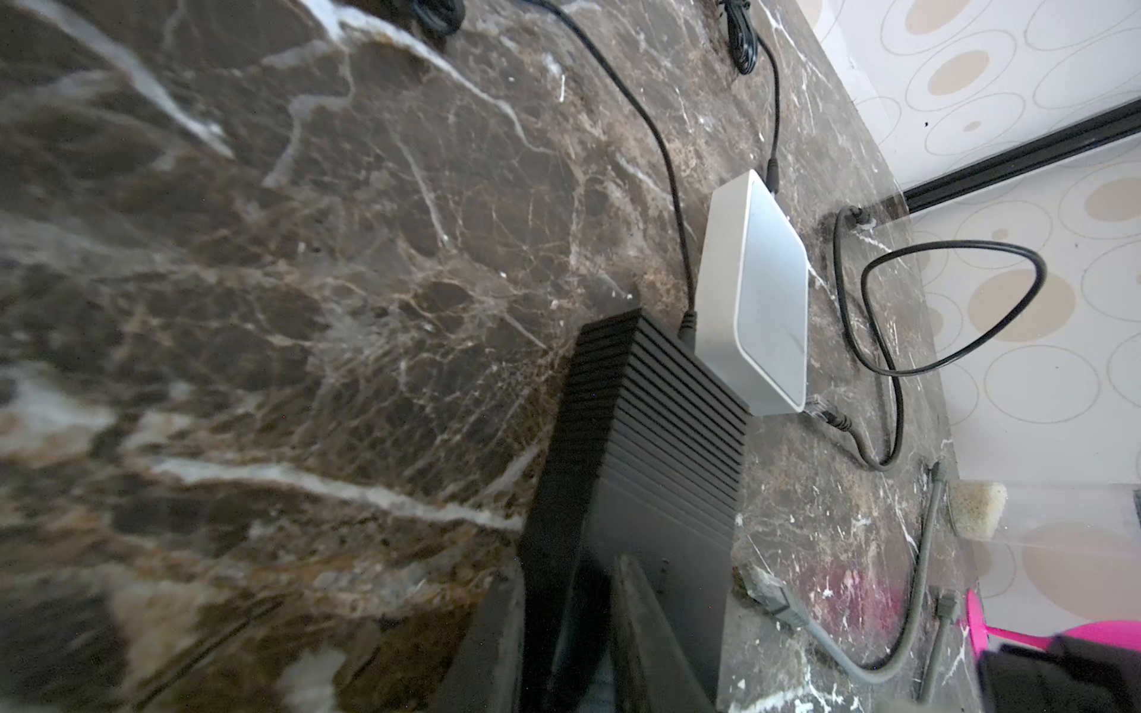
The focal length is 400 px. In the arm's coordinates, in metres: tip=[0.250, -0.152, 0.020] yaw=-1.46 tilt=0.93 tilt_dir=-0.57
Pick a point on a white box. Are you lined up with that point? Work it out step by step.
White box: at (765, 296)
Spot straight below the gripper: (560, 587)
Gap right in the picture ≈ 0.124 m
Gap up in the picture ≈ 0.095 m
Picture right, in the arm's axes = (cos(yaw), sin(yaw)) = (cos(-1.46), sin(-1.46)) = (0.111, -0.994)
Picture up, in the arm's axes = (-sin(yaw), cos(yaw)) = (0.994, 0.111)
Move = gap right · picture right + gap up · picture up = 0.124 · (0.111, -0.994) + 0.095 · (0.994, 0.111) = (0.108, -0.113) m
Target = tip + move = (0.250, -0.152) + (0.108, -0.113) = (0.358, -0.265) m
Length of the move = √(0.108² + (-0.113)²) = 0.156 m
Lined up (within 0.02 m)? 0.156 ≥ 0.02, so no
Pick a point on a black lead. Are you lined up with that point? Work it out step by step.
Black lead: at (654, 135)
Spot straight below the gripper: (560, 587)
Gap right in the picture ≈ 0.078 m
Gap up in the picture ≈ 0.167 m
Picture right, in the arm's axes = (cos(yaw), sin(yaw)) = (cos(-1.46), sin(-1.46)) = (0.111, -0.994)
Picture up, in the arm's axes = (-sin(yaw), cos(yaw)) = (0.994, 0.111)
Move = gap right · picture right + gap up · picture up = 0.078 · (0.111, -0.994) + 0.167 · (0.994, 0.111) = (0.175, -0.059) m
Target = tip + move = (0.250, -0.152) + (0.175, -0.059) = (0.425, -0.211) m
Length of the move = √(0.175² + (-0.059)²) = 0.185 m
Lined up (within 0.02 m)? 0.185 ≥ 0.02, so no
